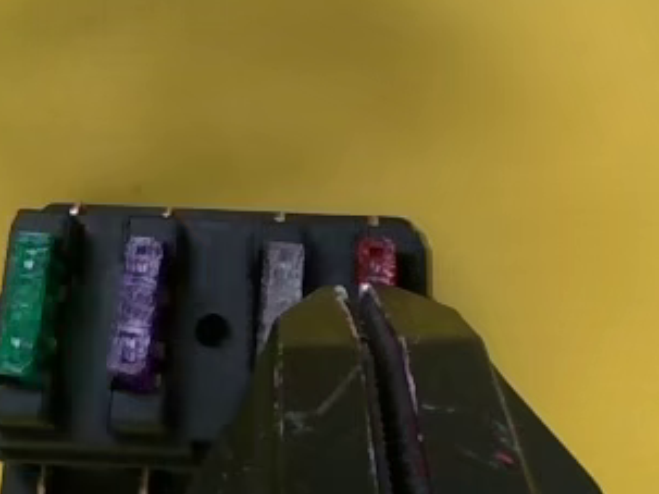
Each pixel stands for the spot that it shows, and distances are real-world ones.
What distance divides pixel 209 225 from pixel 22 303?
30 mm

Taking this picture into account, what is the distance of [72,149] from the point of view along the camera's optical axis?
0.147 m

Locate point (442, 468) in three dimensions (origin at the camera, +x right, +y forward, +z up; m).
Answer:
(0.008, 0.065, -0.017)

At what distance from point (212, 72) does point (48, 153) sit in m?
0.033

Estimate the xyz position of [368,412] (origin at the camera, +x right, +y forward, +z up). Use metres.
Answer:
(0.003, 0.070, -0.013)

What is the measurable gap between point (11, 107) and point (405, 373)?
0.341 feet

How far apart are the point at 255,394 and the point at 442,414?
0.016 metres

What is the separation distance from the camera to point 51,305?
0.119m

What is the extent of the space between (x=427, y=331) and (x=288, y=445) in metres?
0.021

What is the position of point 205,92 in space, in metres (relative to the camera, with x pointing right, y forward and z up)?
(-0.022, 0.153, 0.028)

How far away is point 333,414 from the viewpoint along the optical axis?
69 mm

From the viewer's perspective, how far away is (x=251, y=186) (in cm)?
14.7

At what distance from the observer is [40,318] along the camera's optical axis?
4.55 inches

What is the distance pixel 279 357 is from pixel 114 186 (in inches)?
3.17

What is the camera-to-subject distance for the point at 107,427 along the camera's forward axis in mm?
118

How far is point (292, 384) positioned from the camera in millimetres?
71

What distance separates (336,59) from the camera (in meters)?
0.158

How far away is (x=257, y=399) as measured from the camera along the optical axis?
0.071m
